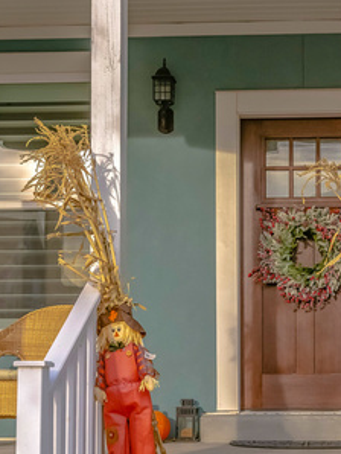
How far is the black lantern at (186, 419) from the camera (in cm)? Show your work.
Opposite edges: (188, 398), (188, 440)
Actual span ≈ 27.0 cm
Span in pixels = 440 − 398 = 42 px
Focal length ≈ 950 px
Distance from the camera = focal length × actual span ÷ span in pixels = 950 × 27.0 ÷ 42 = 610.7 cm
